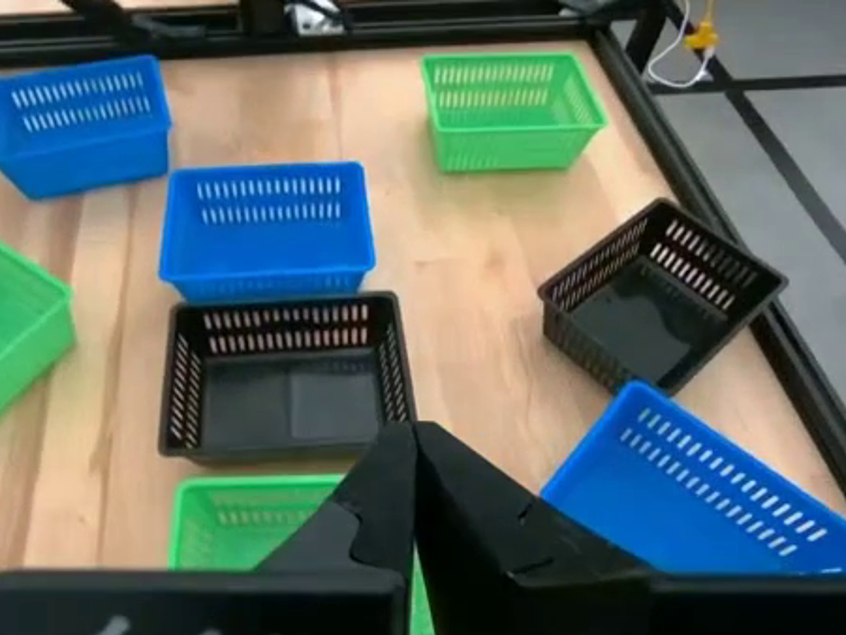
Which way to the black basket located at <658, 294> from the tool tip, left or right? right
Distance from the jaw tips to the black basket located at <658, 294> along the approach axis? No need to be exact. 14 inches
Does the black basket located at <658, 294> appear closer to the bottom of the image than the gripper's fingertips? no
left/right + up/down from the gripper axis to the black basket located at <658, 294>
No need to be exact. 9 inches right / 3 inches down
